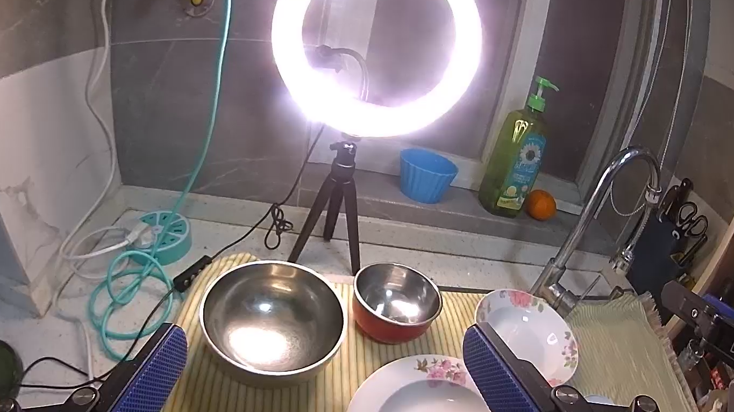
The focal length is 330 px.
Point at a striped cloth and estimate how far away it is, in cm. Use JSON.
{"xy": [219, 402], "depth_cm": 29.0}
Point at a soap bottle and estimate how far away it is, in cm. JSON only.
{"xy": [518, 152], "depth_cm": 51.8}
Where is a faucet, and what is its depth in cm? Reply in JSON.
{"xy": [563, 300], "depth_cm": 43.9}
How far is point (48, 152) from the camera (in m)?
0.338
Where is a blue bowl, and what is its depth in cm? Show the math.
Location: (428, 173)
Opposite edges: (400, 165), (448, 187)
Size in the image = √((448 - 400)² + (187 - 165)²) = 53 px
Physical size ≈ 9.5 cm
Distance from the camera = focal length × physical size / size in the image = 330 × 9.5 / 53 = 59.2 cm
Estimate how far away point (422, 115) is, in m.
0.399
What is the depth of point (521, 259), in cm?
62.0
